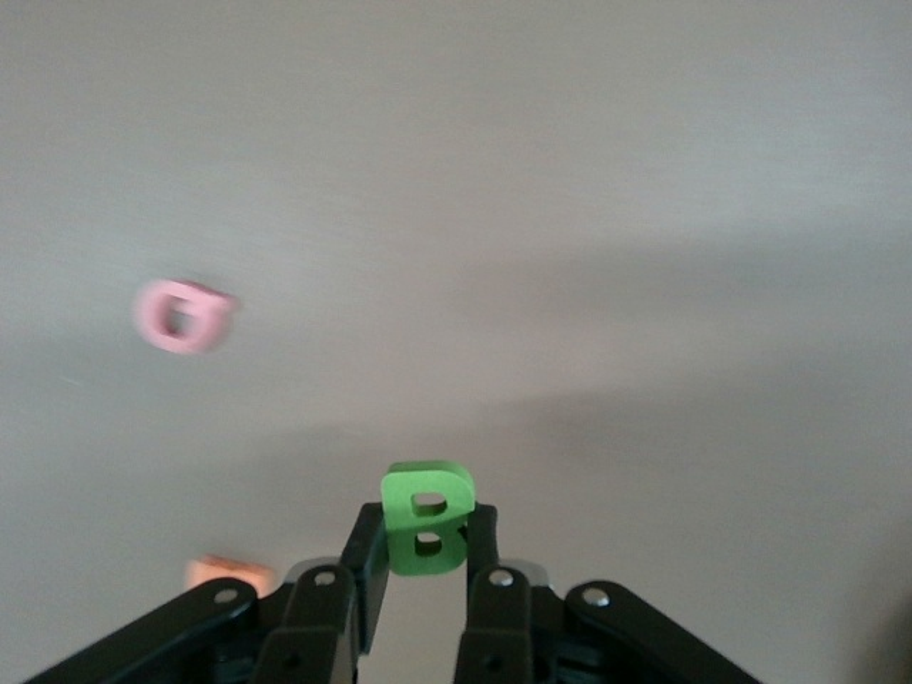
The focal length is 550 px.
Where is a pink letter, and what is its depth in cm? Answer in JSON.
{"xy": [163, 298], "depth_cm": 24.6}
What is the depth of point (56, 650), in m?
0.281
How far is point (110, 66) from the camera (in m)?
0.238
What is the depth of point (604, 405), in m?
0.257
